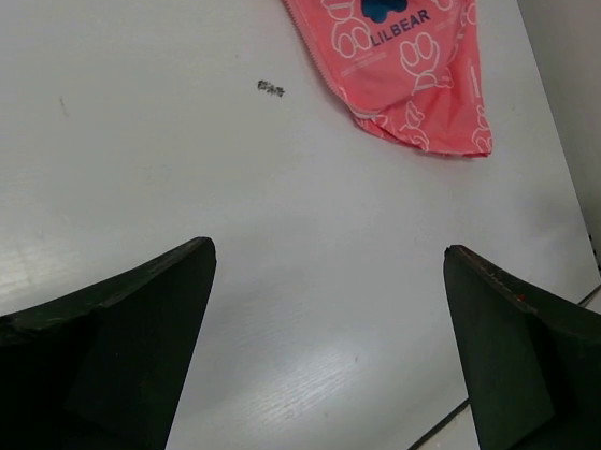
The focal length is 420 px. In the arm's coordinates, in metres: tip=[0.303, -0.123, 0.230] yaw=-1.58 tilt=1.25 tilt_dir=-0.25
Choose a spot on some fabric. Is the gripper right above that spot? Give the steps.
Fabric: at (383, 11)
Spot straight below the gripper: (168, 288)
Gap right in the picture ≈ 0.161 m
Gap up in the picture ≈ 0.287 m
Picture right, in the arm's axes = (cos(yaw), sin(yaw)) = (cos(-1.58), sin(-1.58)) = (-0.009, -1.000)
Picture up, in the arm's axes = (-sin(yaw), cos(yaw)) = (1.000, -0.009)
Move = gap right * picture right + gap up * picture up = 0.161 * (-0.009, -1.000) + 0.287 * (1.000, -0.009) = (0.286, -0.164) m
New position = tip + move = (0.303, -0.123) + (0.286, -0.164) = (0.589, -0.287) m
Distance to move = sqrt(0.286^2 + (-0.164)^2) = 0.330 m
Lined up (within 0.02 m)? 0.330 >= 0.02, so no
